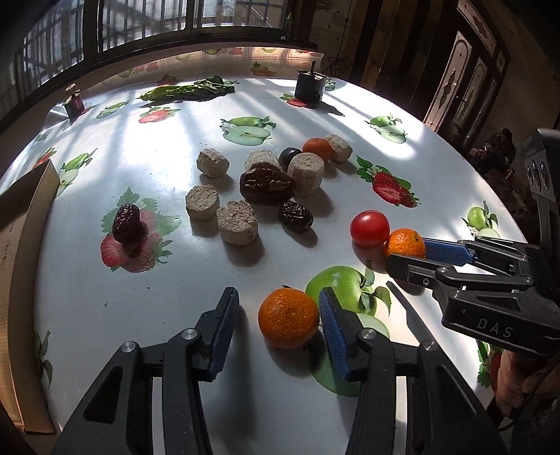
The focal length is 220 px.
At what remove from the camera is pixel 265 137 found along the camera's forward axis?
0.801 ft

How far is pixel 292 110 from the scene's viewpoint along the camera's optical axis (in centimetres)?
31.6

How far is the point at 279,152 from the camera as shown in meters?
0.226

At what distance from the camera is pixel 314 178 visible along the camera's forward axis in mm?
171

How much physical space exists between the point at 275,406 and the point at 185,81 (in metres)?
0.628

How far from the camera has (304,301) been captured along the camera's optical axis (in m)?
0.105

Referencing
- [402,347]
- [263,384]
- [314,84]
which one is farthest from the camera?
[314,84]

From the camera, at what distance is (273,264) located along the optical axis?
0.145 m

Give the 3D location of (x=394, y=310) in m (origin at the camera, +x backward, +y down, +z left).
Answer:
(-0.132, 0.054, -0.084)

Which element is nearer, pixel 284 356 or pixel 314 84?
pixel 284 356

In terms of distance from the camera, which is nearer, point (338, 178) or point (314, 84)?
point (338, 178)

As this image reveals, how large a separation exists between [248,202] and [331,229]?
0.233 feet

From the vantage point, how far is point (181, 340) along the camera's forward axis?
0.069 metres

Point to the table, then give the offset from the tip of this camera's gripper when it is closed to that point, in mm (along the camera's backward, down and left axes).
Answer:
[105,301], offset (24, 10, 119)

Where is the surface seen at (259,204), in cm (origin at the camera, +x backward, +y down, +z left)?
(-17.5, -2.6, 1.6)

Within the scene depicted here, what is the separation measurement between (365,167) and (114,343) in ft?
0.963

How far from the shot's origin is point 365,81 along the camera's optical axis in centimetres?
99.7

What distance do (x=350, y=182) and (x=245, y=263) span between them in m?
0.141
